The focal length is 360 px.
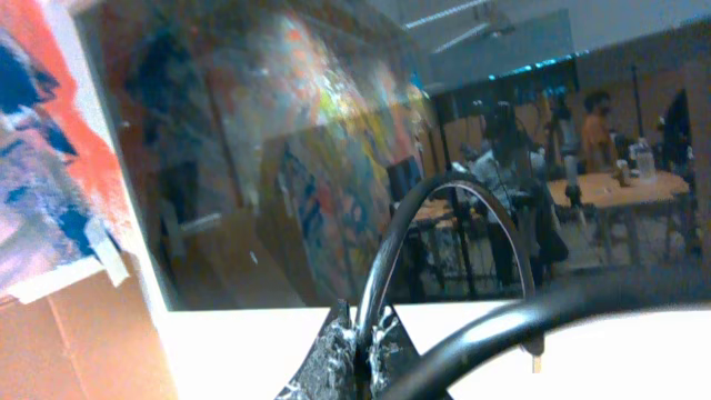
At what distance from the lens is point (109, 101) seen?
1137 millimetres

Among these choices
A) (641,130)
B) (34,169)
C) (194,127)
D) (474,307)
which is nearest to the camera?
(474,307)

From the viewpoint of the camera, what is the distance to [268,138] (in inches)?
53.67

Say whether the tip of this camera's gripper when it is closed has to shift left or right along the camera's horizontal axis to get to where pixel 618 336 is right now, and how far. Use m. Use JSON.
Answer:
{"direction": "right", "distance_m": 0.486}

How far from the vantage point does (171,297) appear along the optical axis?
1211 mm

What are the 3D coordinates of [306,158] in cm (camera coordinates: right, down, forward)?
(-17.2, -15.0, 134.6)

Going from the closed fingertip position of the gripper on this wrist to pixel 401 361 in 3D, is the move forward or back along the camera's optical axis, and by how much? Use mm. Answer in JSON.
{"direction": "back", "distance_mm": 33}

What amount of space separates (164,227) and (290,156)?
19.74 inches

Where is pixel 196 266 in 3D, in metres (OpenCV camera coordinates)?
(-0.548, 0.237, 1.260)

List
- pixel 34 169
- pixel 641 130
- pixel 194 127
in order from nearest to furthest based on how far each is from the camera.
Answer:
pixel 34 169, pixel 641 130, pixel 194 127

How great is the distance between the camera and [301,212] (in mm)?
1353

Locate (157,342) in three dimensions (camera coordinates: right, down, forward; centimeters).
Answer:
(-62.5, 46.2, 114.6)

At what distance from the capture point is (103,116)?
1.11 metres

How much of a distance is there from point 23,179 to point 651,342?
1437 mm

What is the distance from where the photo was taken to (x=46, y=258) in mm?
940

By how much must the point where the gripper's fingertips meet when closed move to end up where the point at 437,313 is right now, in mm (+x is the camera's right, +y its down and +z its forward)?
(185, 216, 689)

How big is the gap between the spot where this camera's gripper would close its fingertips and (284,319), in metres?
0.95

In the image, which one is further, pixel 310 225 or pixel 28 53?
pixel 310 225

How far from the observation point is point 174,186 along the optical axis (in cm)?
129.2

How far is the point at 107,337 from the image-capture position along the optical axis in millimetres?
1029

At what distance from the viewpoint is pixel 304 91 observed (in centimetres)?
131.9

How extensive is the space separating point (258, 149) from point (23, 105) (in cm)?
67.1

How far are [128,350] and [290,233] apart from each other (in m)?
0.62

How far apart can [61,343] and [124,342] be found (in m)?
0.16

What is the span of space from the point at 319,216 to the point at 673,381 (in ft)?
3.36

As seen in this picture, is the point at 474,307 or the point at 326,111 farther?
the point at 326,111
